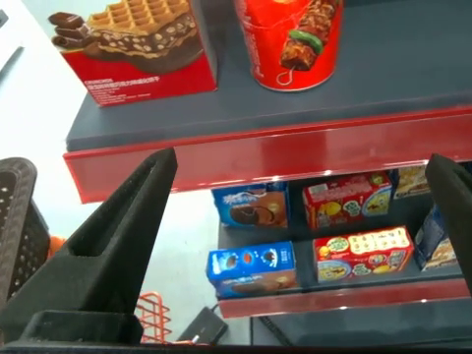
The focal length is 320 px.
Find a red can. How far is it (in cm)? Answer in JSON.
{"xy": [291, 28], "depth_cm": 20.5}
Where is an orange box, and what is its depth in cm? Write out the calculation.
Location: (357, 255)
Endpoints: (315, 261), (412, 246)
Apparent span = √((412 − 315)² + (261 − 246)²) = 98 px
Physical span ≈ 15.4 cm
Depth = focal length × physical span / apparent span = 320 × 15.4 / 98 = 50.3 cm
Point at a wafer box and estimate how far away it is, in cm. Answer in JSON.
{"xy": [132, 43], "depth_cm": 21.4}
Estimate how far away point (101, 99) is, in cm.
24.8
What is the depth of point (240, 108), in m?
0.235
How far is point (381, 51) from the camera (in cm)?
25.8
